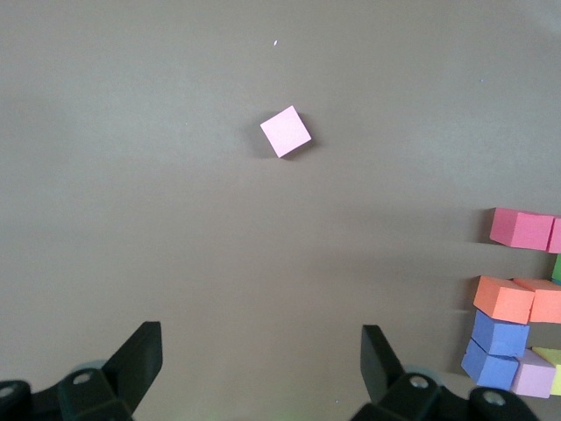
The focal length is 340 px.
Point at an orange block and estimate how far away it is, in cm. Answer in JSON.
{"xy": [503, 300], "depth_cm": 58.0}
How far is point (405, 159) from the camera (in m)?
0.603
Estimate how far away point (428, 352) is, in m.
0.659
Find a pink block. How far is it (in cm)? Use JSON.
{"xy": [285, 131], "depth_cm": 53.7}
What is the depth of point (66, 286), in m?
0.650
